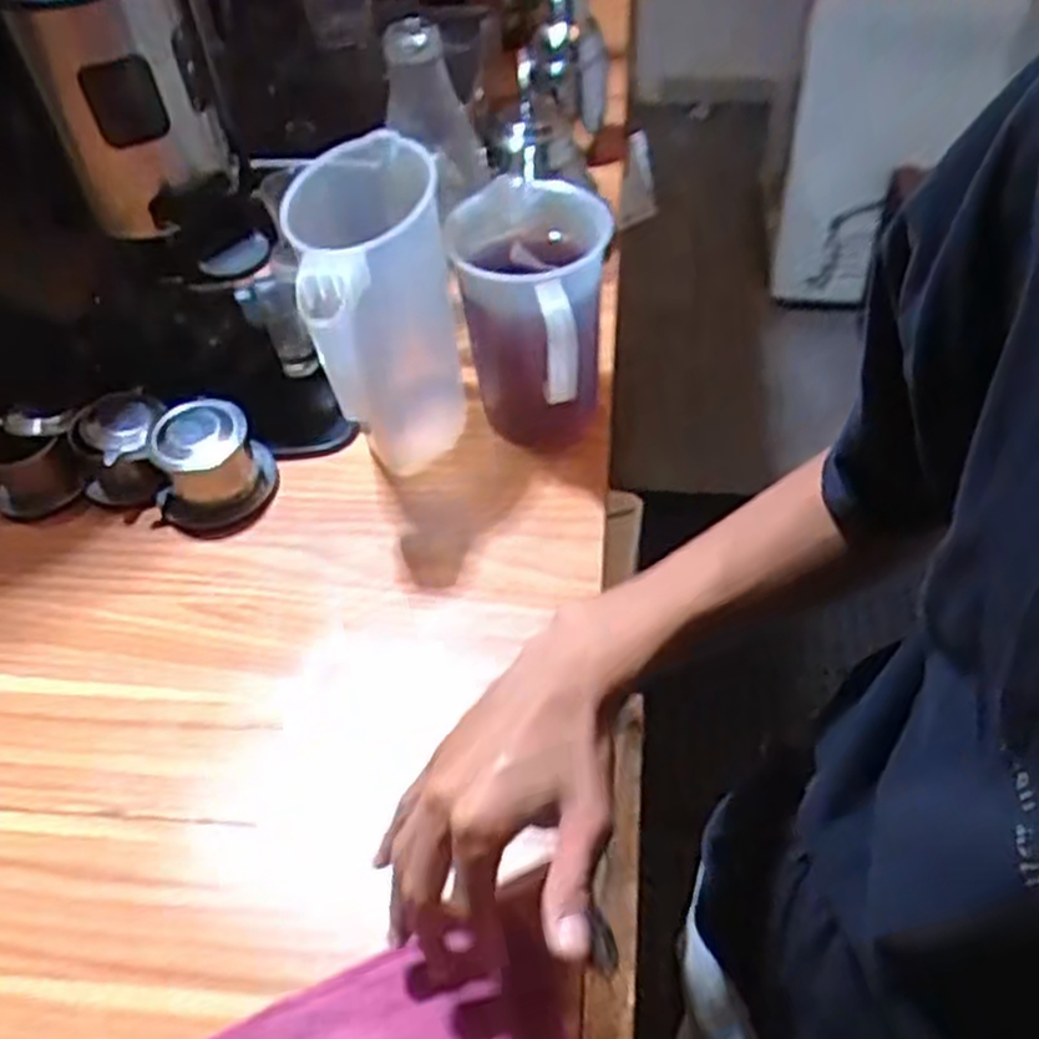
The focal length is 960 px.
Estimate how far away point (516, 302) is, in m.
0.671
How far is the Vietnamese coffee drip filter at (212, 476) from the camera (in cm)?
73.6
